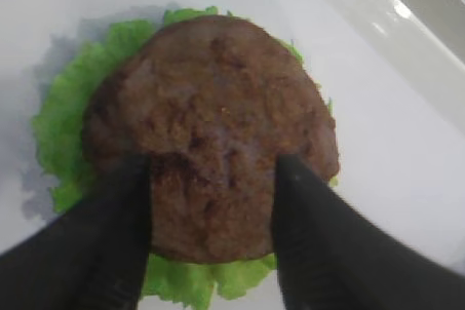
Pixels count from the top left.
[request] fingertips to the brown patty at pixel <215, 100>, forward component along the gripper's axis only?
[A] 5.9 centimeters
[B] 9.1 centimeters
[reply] A
